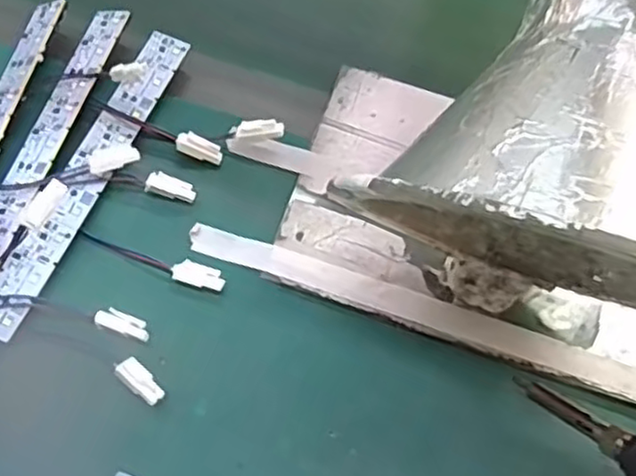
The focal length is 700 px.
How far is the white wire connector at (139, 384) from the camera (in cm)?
32.9
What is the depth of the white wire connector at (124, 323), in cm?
33.8
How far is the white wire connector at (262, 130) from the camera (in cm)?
38.0
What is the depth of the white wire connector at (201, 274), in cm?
35.4
